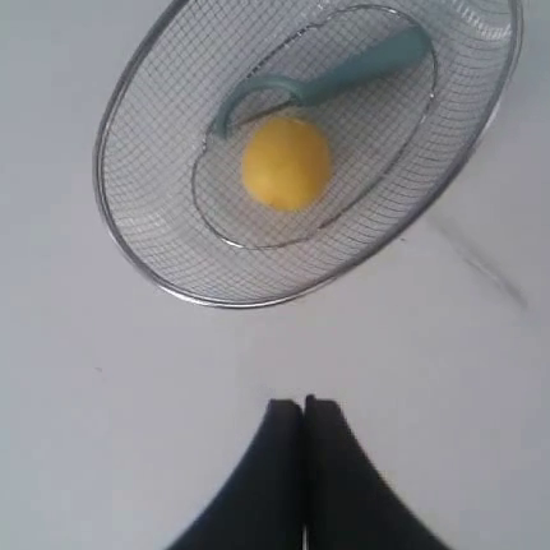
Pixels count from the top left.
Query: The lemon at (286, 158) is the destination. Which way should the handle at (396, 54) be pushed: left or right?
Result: left
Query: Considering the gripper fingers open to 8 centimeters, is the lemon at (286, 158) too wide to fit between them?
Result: no
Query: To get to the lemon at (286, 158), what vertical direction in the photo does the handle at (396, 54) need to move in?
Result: down
